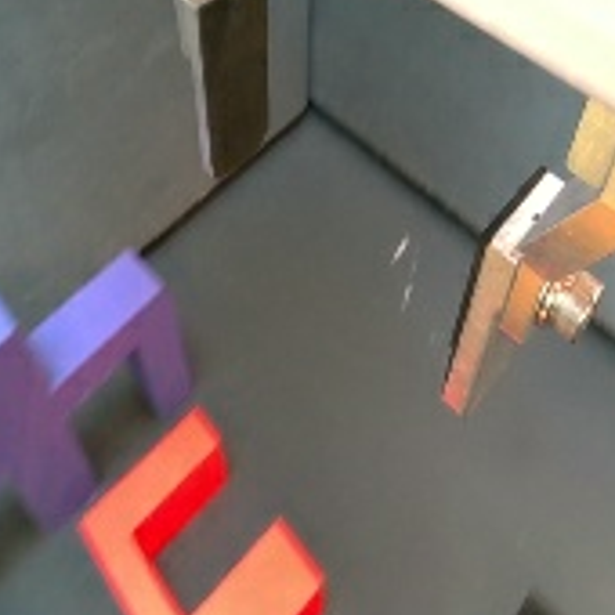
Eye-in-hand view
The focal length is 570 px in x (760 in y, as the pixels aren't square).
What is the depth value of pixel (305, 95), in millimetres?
Pixel (305, 95) sits about 443 millimetres away.
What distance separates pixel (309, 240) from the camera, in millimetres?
Estimated at 383 millimetres.
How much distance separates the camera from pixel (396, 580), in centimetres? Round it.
Close to 27 centimetres.
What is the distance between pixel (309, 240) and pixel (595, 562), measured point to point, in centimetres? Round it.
22 centimetres
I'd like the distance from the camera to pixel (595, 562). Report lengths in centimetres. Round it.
Around 27 centimetres.
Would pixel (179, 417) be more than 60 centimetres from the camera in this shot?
no
